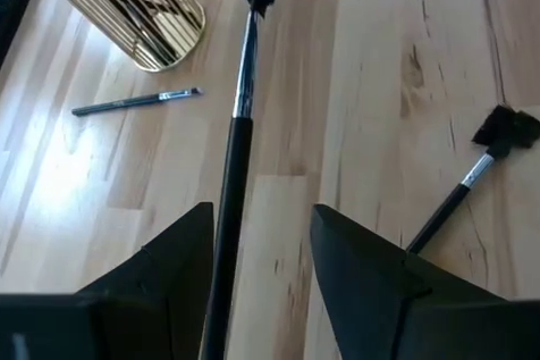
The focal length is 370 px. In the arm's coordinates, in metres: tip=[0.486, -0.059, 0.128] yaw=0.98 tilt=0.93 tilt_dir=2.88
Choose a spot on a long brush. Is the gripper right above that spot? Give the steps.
Long brush: at (235, 145)
Spot straight below the gripper: (338, 287)
Offset right in the image ≈ -0.008 m
Offset up in the image ≈ 0.027 m
Image right, in the arm's axes = (cos(yaw), sin(yaw)) = (cos(0.98), sin(0.98)) = (0.557, 0.830)
Image up, in the arm's axes = (-sin(yaw), cos(yaw)) = (-0.830, 0.557)
Move = offset right × image right + offset up × image up = -0.008 × (0.557, 0.830) + 0.027 × (-0.830, 0.557) = (-0.027, 0.008) m
New position = tip + move = (0.486, -0.059) + (-0.027, 0.008) = (0.459, -0.051) m
Length of the move = √((-0.027)² + 0.008²) = 0.028 m
Lined up (within 0.02 m)? 0.028 ≥ 0.02, so no
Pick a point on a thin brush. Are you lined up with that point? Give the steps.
Thin brush: at (136, 101)
Spot straight below the gripper: (338, 287)
Offset right in the image ≈ -0.149 m
Offset up in the image ≈ 0.164 m
Image right, in the arm's axes = (cos(yaw), sin(yaw)) = (cos(0.98), sin(0.98)) = (0.557, 0.830)
Image up, in the arm's axes = (-sin(yaw), cos(yaw)) = (-0.830, 0.557)
Move = offset right × image right + offset up × image up = -0.149 × (0.557, 0.830) + 0.164 × (-0.830, 0.557) = (-0.219, -0.032) m
New position = tip + move = (0.486, -0.059) + (-0.219, -0.032) = (0.267, -0.091) m
Length of the move = √((-0.219)² + (-0.032)²) = 0.221 m
Lined up (within 0.02 m)? 0.221 ≥ 0.02, so no
